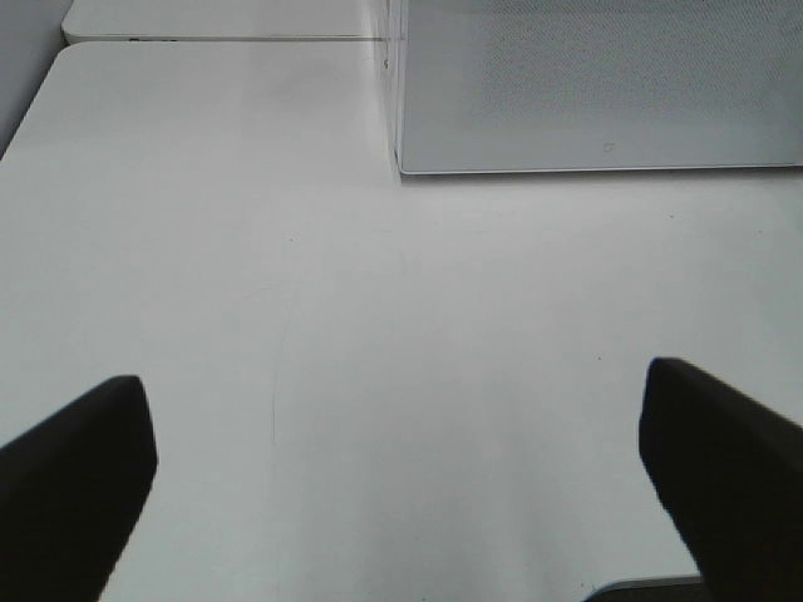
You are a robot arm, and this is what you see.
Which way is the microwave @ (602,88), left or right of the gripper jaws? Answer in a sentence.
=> To reach the microwave @ (602,88), the hand has to go right.
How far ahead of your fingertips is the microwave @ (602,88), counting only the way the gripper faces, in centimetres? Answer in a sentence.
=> Projected onto the approach axis, the distance from the fingertips to the microwave @ (602,88) comes to 39.9 centimeters.
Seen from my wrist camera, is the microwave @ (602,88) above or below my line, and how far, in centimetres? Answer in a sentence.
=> In the eye-in-hand camera, the up/down gap between the gripper's aim and the microwave @ (602,88) is 3.5 centimeters up.
